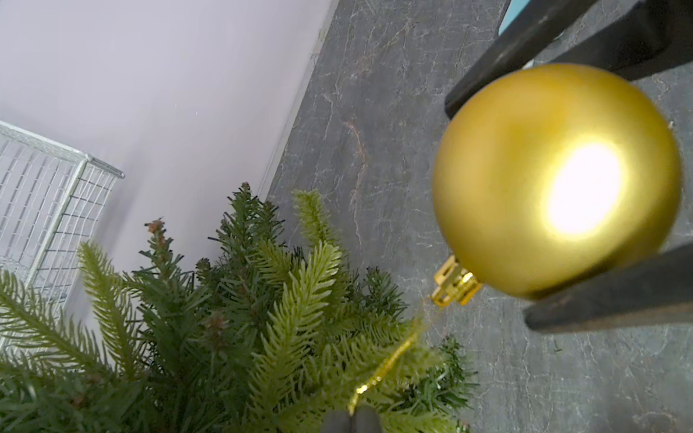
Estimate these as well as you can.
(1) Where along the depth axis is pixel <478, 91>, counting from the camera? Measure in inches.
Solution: ~3.9 inches
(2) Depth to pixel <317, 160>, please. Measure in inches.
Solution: ~22.6 inches
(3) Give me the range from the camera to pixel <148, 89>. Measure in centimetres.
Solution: ~47.8 centimetres
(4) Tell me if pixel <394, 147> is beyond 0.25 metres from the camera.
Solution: Yes
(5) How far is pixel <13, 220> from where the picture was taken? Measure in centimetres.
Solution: ~40.1 centimetres
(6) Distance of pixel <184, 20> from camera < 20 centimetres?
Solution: No
